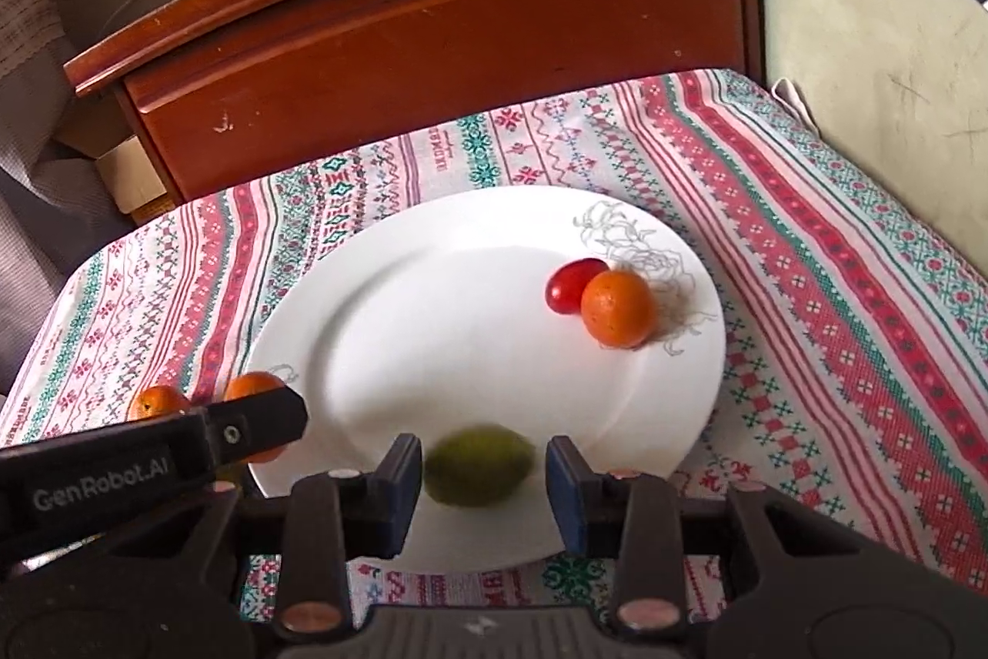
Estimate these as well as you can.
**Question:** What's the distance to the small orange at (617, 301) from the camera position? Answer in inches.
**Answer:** About 8.2 inches from the camera.

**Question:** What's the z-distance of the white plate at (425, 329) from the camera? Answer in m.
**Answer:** 0.256 metres from the camera.

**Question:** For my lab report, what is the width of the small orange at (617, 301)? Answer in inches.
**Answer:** Around 1.1 inches, I'd say.

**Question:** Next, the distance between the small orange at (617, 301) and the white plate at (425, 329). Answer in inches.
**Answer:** I get 3.6 inches.

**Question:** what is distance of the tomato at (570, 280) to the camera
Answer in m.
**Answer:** Looks like 0.232 metres.

